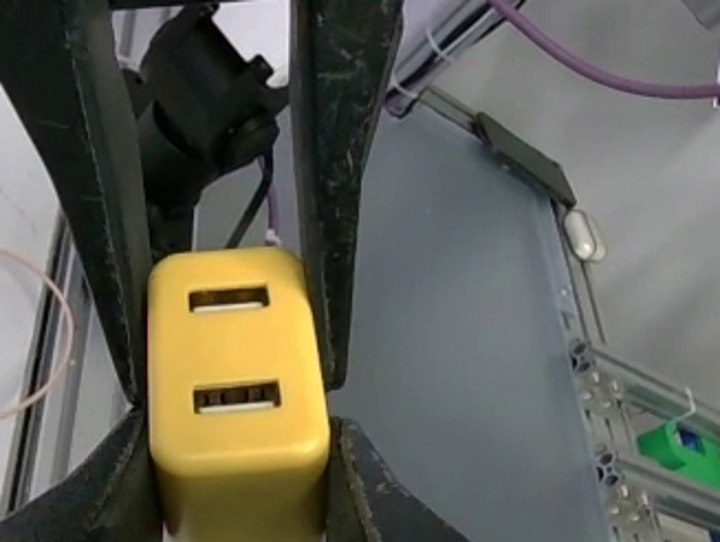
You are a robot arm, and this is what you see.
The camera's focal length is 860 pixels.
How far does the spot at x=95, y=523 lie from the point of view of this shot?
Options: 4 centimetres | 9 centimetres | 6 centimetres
9 centimetres
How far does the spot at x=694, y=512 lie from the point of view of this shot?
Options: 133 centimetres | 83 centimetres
83 centimetres
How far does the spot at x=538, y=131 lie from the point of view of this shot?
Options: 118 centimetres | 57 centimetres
118 centimetres
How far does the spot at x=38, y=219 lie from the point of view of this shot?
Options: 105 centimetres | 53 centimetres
53 centimetres
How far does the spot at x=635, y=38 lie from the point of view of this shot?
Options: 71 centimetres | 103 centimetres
103 centimetres
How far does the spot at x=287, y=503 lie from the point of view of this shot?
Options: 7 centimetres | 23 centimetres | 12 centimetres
12 centimetres
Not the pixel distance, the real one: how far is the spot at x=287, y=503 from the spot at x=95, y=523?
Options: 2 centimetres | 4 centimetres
4 centimetres
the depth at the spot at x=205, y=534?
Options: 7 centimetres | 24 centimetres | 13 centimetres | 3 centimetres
13 centimetres
